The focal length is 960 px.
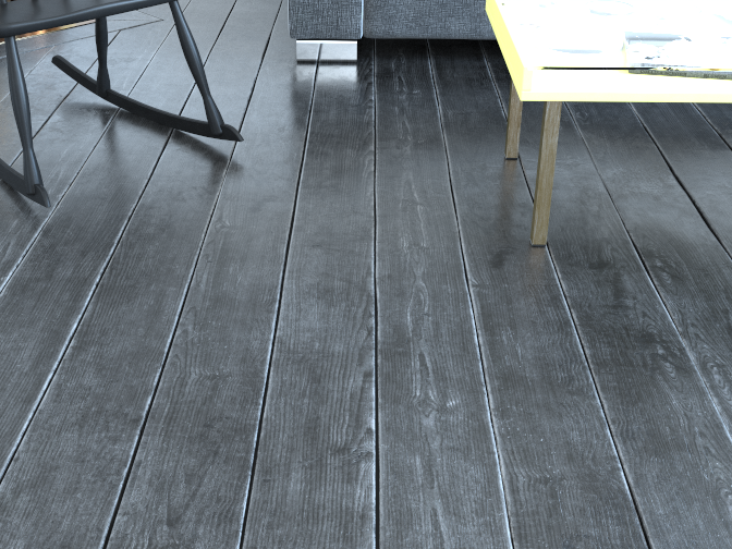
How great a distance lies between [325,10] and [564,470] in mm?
1818

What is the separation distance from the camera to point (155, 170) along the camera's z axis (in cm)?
222

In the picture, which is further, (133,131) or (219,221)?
(133,131)

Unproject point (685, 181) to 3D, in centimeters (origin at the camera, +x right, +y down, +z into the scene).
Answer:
(72, -21, 220)

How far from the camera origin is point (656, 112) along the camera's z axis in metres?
2.57

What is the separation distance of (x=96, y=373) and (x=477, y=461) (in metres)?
0.63

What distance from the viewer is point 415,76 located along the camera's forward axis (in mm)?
2801

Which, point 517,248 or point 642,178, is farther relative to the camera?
point 642,178

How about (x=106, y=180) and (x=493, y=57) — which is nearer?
(x=106, y=180)

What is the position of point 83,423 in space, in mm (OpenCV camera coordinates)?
(-427, 224, 1448)

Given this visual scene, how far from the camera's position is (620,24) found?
10.1 m

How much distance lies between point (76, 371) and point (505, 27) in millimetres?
1040

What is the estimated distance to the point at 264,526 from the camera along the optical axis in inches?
50.3

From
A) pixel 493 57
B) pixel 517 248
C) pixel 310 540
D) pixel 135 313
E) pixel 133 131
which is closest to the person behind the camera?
pixel 310 540

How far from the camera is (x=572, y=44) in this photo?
10.1 metres

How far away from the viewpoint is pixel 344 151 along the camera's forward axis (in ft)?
7.63

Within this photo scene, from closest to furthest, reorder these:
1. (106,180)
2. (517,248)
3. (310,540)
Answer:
(310,540) → (517,248) → (106,180)

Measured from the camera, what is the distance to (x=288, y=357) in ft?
5.24

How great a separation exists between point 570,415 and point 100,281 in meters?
0.89

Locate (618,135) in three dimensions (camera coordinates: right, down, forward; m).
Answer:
(0.63, -0.35, 2.43)

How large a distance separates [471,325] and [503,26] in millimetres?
631

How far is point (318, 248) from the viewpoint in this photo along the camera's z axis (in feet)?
6.27

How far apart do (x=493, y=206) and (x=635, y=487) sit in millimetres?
854
